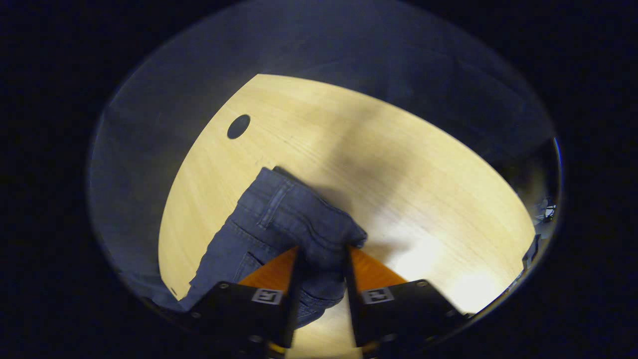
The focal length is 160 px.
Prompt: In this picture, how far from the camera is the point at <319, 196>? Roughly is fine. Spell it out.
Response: Fifteen centimetres

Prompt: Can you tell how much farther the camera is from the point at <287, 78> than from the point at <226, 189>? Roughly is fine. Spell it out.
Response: Four centimetres

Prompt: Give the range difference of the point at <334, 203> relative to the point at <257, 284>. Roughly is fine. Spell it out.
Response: Eight centimetres

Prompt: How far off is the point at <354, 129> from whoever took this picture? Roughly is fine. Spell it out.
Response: Seventeen centimetres

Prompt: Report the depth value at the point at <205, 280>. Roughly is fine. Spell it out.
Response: Sixteen centimetres

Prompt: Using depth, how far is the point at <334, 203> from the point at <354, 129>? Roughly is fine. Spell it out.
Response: Nine centimetres

